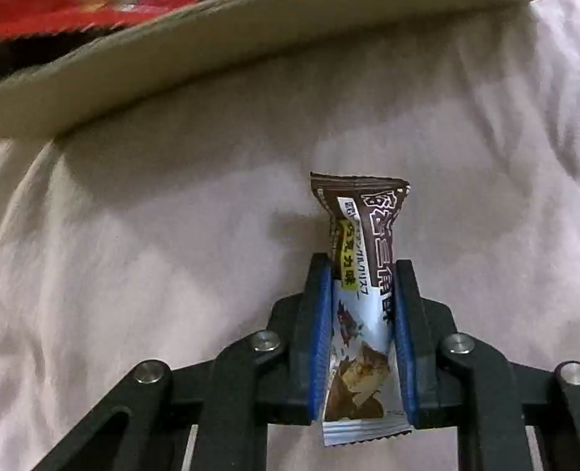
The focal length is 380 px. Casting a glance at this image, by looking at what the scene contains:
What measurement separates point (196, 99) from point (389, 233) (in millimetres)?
91

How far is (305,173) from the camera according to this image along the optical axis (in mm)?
143

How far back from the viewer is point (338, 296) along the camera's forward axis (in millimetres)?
114

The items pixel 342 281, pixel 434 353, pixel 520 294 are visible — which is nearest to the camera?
pixel 434 353

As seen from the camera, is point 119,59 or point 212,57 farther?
point 212,57

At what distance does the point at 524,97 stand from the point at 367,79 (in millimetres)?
77

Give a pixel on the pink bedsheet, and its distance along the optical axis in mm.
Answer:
[575, 146], 142 mm

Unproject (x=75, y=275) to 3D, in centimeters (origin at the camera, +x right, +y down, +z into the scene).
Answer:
(-8.8, 1.9, 13.9)

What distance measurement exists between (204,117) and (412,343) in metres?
0.112

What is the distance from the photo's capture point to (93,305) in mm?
137

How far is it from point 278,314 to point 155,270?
63mm

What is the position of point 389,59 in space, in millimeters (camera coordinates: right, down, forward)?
(41, -74, 146)

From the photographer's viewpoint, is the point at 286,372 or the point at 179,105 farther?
the point at 179,105

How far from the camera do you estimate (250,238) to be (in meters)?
0.140

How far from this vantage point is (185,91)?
0.145 metres

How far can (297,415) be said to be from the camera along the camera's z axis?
0.073m

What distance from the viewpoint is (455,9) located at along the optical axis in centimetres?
13.5

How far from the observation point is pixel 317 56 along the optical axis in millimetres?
146
